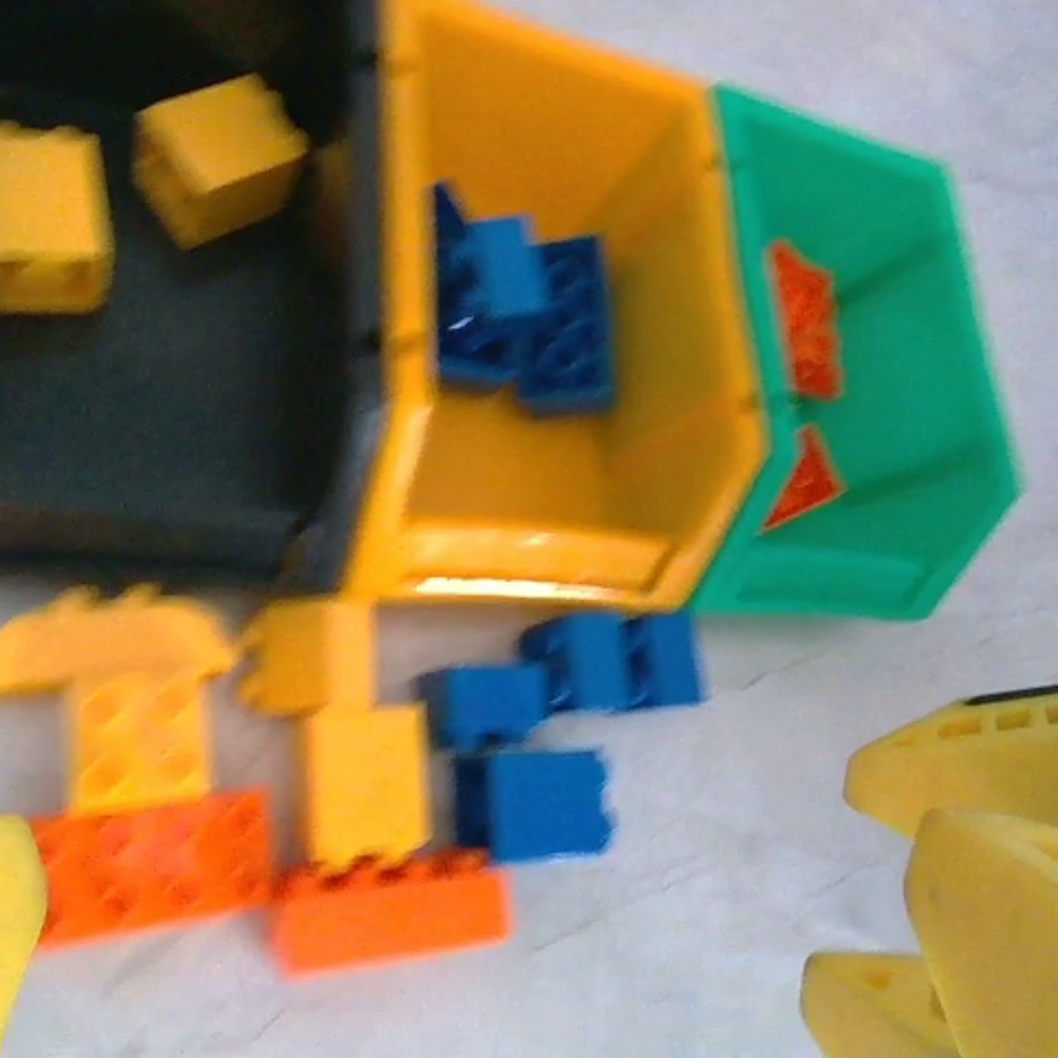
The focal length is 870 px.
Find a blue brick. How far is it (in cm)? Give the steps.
Position in the image: (525, 803)
Edges: (455, 806), (602, 806)
Span in the image = 602 − 455 = 147 px
Real span ≈ 4.5 cm
Depth = focal length × real span / span in the image = 870 × 4.5 / 147 = 26.6 cm
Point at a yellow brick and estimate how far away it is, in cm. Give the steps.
Position in the image: (221, 153)
Edges: (141, 189), (292, 127)
Span in the image = √((292 − 141)² + (189 − 127)²) = 163 px
Real span ≈ 5.4 cm
Depth = focal length × real span / span in the image = 870 × 5.4 / 163 = 28.8 cm
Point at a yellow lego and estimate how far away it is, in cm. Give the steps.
Position in the image: (34, 186)
Edges: (27, 130), (48, 312)
Span in the image = √((48 − 27)² + (312 − 130)²) = 183 px
Real span ≈ 5.0 cm
Depth = focal length × real span / span in the image = 870 × 5.0 / 183 = 23.8 cm
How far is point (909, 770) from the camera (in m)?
0.21
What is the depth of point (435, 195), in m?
0.30
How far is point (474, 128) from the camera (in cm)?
30.4
